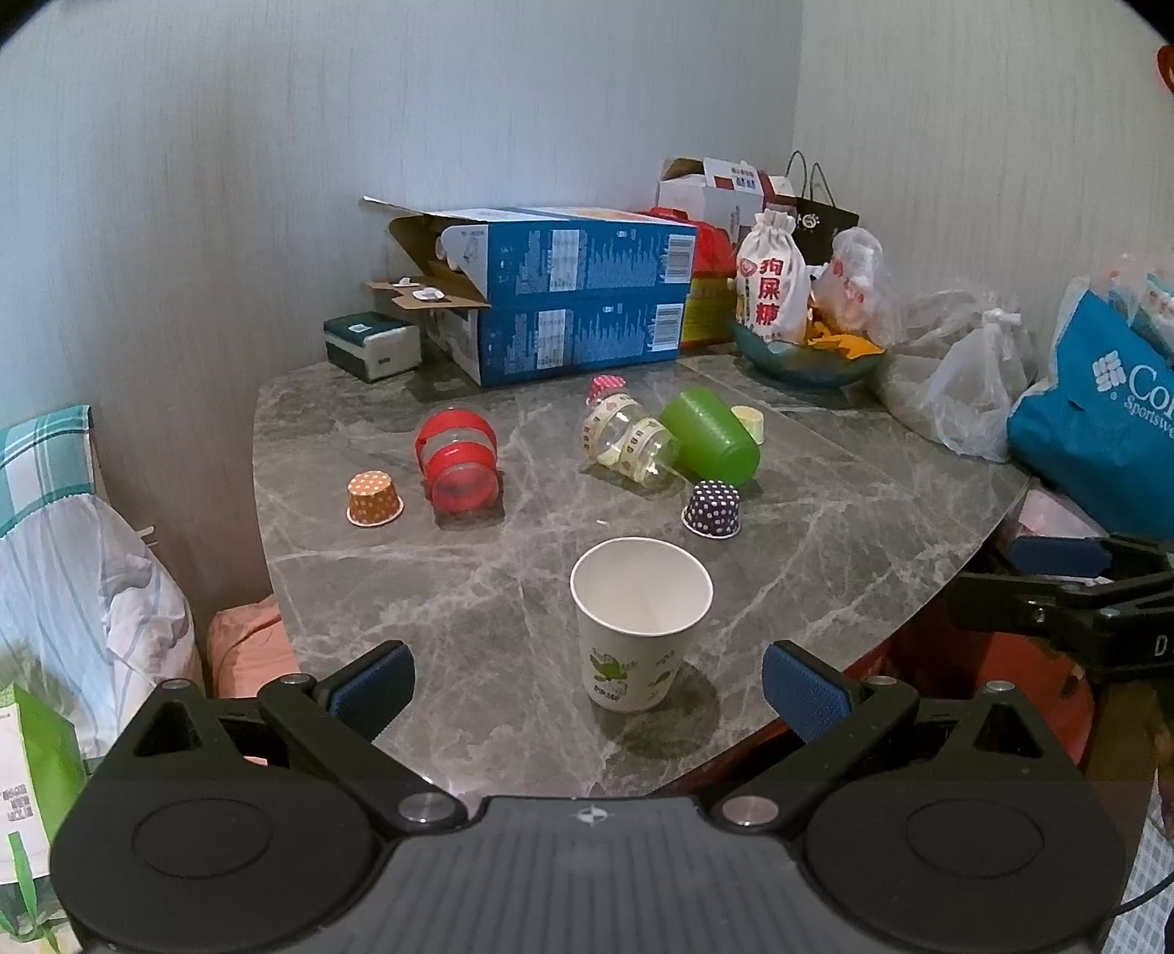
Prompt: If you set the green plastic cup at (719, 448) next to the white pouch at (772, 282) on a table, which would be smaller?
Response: the green plastic cup

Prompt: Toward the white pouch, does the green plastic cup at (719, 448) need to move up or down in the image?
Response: up

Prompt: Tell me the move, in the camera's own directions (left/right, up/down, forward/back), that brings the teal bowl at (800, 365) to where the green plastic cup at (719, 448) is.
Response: 0.174 m to the left / 0.147 m down / 0.216 m back

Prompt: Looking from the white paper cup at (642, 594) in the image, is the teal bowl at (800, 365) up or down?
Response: up

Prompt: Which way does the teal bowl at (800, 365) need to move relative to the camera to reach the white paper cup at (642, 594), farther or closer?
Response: closer

